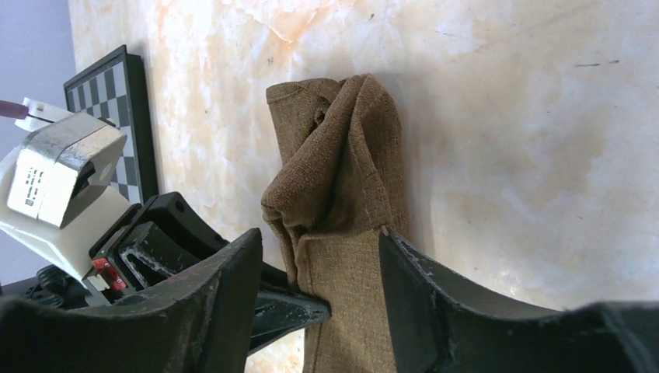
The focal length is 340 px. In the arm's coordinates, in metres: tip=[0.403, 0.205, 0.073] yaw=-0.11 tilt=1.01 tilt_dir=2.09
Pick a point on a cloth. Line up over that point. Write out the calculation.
Cloth: pixel (335, 193)
Where the gripper would land: (362, 224)
Offset right in the image ≈ -0.017 m
Offset up in the image ≈ 0.015 m
Image right, in the arm's axes = (cos(yaw), sin(yaw)) = (cos(-0.11), sin(-0.11)) = (0.994, -0.110)
Image up, in the arm's axes = (-sin(yaw), cos(yaw)) = (0.110, 0.994)
Move = offset right * image right + offset up * image up = -0.017 * (0.994, -0.110) + 0.015 * (0.110, 0.994) = (-0.015, 0.017) m
New position = tip + move = (0.403, 0.205) + (-0.015, 0.017) = (0.388, 0.222) m
Distance to move = sqrt((-0.015)^2 + 0.017^2) = 0.023 m
Lined up to begin with (within 0.02 m)? 0.023 >= 0.02, so no
